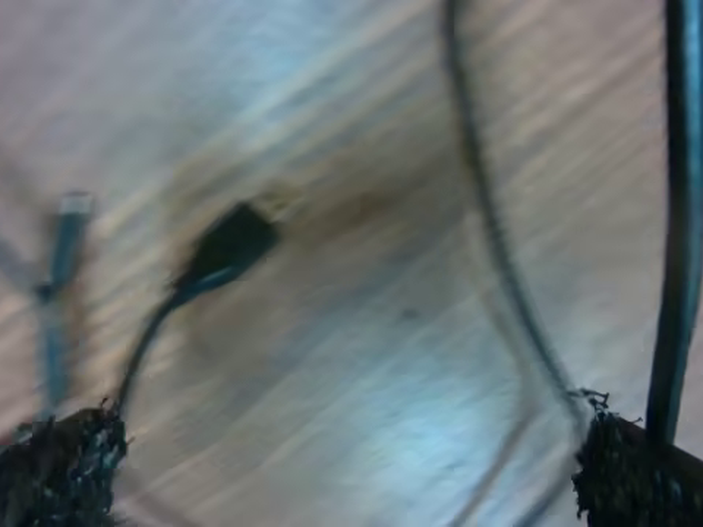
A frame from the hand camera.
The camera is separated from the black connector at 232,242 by 171 mm.
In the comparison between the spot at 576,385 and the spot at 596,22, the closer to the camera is the spot at 596,22.
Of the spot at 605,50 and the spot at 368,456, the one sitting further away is the spot at 368,456.
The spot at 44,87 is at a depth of 155 mm.
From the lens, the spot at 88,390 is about 183 mm away.
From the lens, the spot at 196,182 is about 165 mm away.
